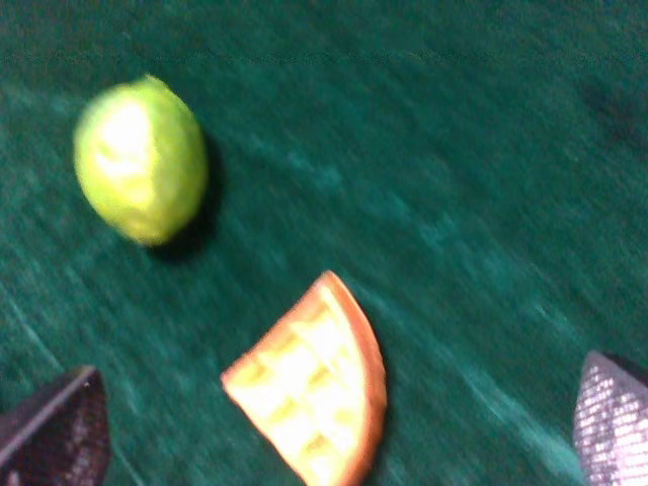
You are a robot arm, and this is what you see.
Test item: indicate whether the waffle at 309,385 is located left or right of the gripper.
Answer:
left
After going 10 cm forward, am I still short of the waffle at 309,385? Reply YES or NO.
Answer:
YES
